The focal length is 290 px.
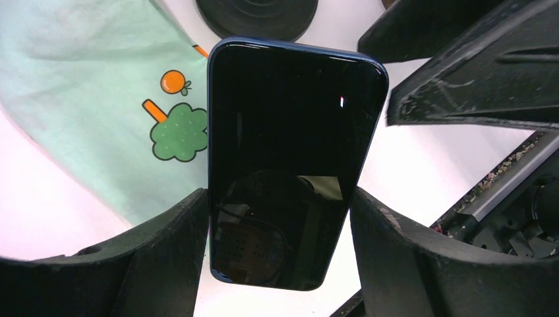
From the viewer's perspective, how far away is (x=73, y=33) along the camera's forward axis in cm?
19.7

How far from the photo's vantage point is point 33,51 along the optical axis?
0.197m

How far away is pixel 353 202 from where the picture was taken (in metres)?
0.138

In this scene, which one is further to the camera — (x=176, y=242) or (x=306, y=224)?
(x=306, y=224)

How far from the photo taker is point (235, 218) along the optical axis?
0.145 metres

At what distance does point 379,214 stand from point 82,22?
0.226 m

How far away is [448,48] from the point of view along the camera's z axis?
0.297ft

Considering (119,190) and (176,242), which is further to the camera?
(119,190)

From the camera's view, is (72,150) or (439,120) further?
(72,150)

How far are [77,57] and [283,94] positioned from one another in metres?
0.187

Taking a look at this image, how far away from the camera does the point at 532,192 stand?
0.291m

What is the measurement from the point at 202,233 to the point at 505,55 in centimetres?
13.0

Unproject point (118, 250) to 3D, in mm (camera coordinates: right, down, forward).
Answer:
(-43, 24, 74)

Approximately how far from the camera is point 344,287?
0.853ft

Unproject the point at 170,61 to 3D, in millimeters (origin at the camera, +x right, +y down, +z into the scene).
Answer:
(-94, -81, 234)

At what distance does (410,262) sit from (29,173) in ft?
0.892

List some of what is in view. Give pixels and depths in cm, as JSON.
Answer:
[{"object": "phone", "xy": [293, 172], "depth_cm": 13.1}]

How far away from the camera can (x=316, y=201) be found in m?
0.139
